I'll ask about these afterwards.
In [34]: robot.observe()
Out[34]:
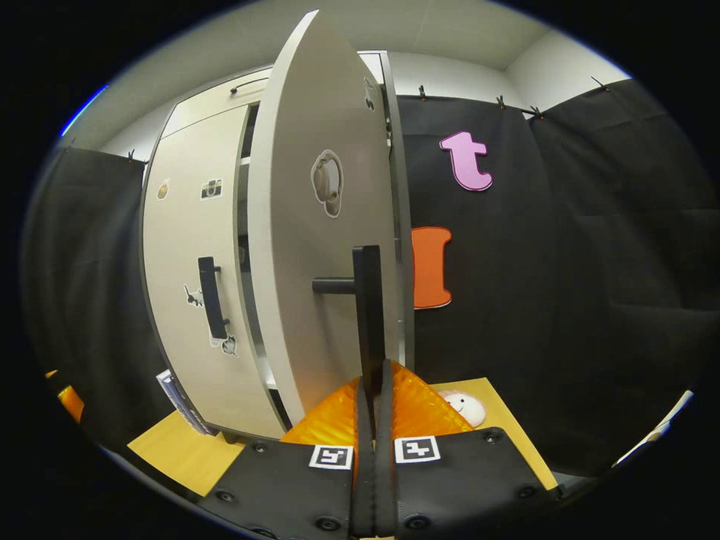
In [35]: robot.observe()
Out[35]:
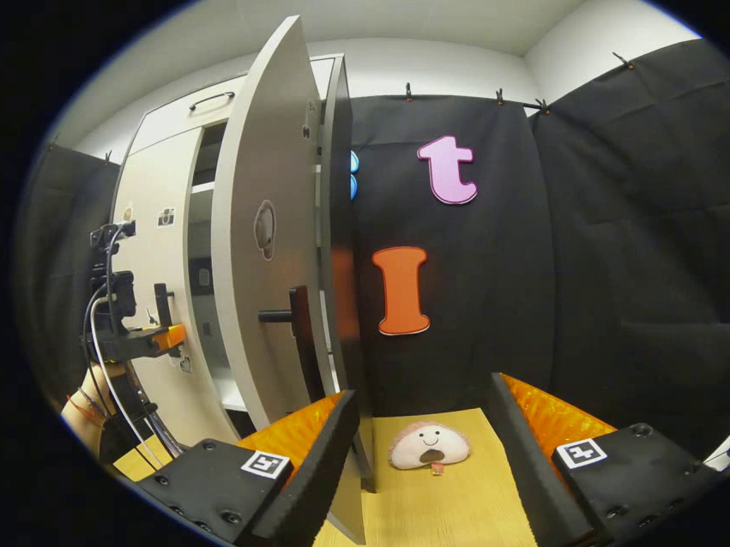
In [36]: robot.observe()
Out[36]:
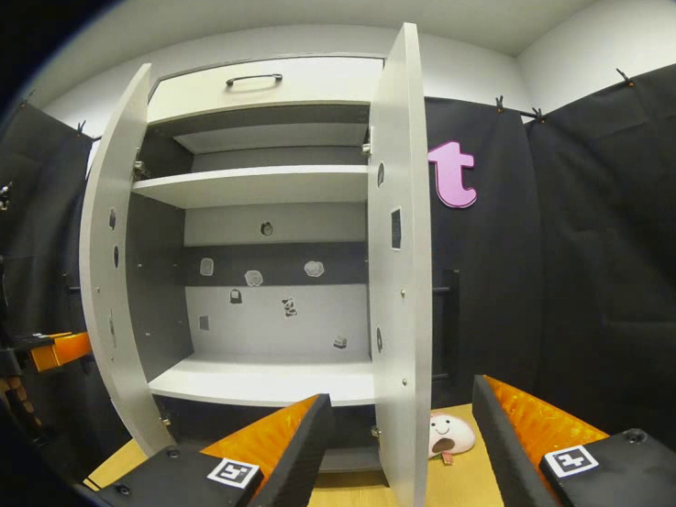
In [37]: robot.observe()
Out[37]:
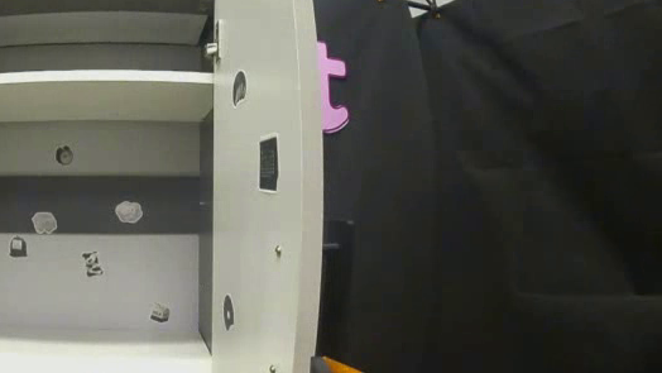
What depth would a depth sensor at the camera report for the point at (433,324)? 1137 mm
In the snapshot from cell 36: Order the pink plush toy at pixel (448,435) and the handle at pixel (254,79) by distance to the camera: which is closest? The handle
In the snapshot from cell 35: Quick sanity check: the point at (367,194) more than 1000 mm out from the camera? No
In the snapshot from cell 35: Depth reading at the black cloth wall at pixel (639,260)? 497 mm
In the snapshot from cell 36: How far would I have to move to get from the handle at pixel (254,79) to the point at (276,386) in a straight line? 688 mm
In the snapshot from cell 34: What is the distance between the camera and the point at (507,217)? 737 mm
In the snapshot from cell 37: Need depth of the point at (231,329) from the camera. 379 mm
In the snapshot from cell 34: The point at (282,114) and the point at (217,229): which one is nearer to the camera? The point at (282,114)
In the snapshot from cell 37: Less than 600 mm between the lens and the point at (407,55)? No
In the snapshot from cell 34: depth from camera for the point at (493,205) 739 mm
